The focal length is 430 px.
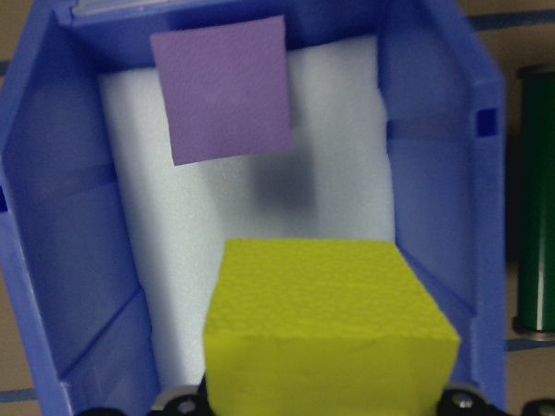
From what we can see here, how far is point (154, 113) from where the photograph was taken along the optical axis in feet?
0.922

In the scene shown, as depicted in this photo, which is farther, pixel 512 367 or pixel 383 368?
pixel 512 367

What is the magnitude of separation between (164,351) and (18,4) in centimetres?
28.8

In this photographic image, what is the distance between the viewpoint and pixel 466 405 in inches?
4.22

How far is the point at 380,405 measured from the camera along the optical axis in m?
0.113

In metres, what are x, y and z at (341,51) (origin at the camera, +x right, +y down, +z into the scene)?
(0.044, -0.108, 0.295)

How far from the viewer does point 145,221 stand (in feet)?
1.023

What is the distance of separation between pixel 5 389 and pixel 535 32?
533mm

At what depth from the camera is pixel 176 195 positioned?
1.017 feet

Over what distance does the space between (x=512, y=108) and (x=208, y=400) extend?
0.311m

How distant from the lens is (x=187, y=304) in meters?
0.322

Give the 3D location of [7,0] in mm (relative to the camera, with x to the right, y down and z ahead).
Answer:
(-206, -159, 325)

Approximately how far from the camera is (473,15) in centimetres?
32.5

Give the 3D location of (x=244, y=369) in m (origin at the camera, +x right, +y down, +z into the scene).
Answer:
(-0.008, 0.041, 0.108)

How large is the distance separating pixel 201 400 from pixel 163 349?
23.4 centimetres

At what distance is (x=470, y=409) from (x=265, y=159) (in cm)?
22.5

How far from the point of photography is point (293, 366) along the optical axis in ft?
0.354

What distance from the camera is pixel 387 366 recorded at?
4.28 inches

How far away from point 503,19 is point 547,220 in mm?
156
